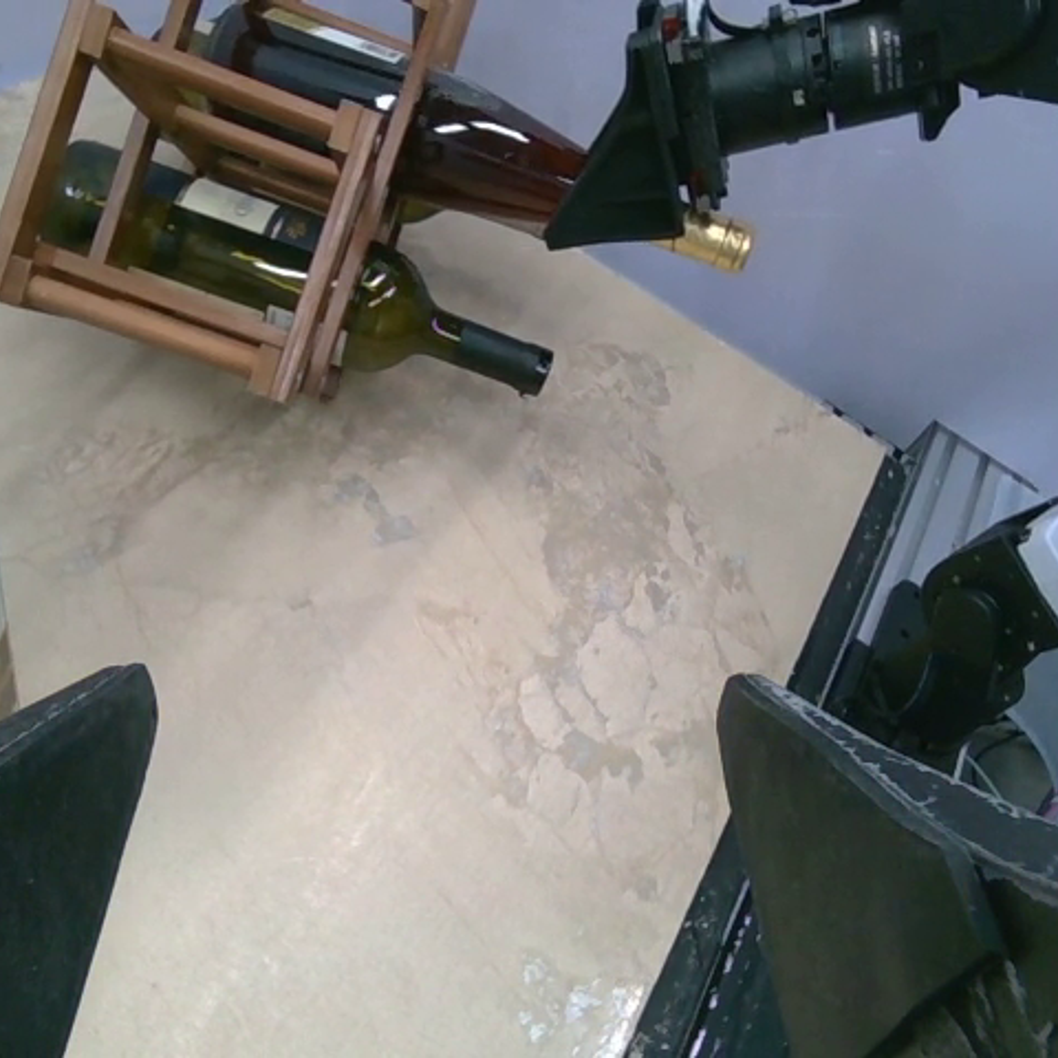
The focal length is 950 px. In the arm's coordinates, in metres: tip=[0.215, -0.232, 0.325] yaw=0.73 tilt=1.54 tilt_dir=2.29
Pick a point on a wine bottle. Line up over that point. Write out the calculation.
Wine bottle: at (212, 236)
Where the gripper would land: below the image
Error right in the image ≈ -0.085 m
Error up in the image ≈ 0.332 m
Image right, in the arm's axes = (cos(yaw), sin(yaw)) = (cos(0.73), sin(0.73)) = (0.745, 0.667)
Image up, in the arm's axes = (-sin(yaw), cos(yaw)) = (-0.667, 0.745)
Move = error right · image right + error up · image up = -0.085 · (0.745, 0.667) + 0.332 · (-0.667, 0.745) = (-0.285, 0.191) m
Target = tip + move = (0.215, -0.232) + (-0.285, 0.191) = (-0.070, -0.041) m
Distance to move = √((-0.285)² + 0.191²) = 0.343 m
Lined up before moving (within 0.02 m)? 0.343 ≥ 0.02, so no
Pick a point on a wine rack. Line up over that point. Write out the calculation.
Wine rack: at (51, 281)
Where the gripper would land: below the image
Error right in the image ≈ -0.137 m
Error up in the image ≈ 0.252 m
Image right, in the arm's axes = (cos(yaw), sin(yaw)) = (cos(0.73), sin(0.73)) = (0.745, 0.667)
Image up, in the arm's axes = (-sin(yaw), cos(yaw)) = (-0.667, 0.745)
Move = error right · image right + error up · image up = -0.137 · (0.745, 0.667) + 0.252 · (-0.667, 0.745) = (-0.270, 0.096) m
Target = tip + move = (0.215, -0.232) + (-0.270, 0.096) = (-0.055, -0.136) m
Distance to move = √((-0.270)² + 0.096²) = 0.287 m
Lined up before moving (within 0.02 m)? 0.287 ≥ 0.02, so no
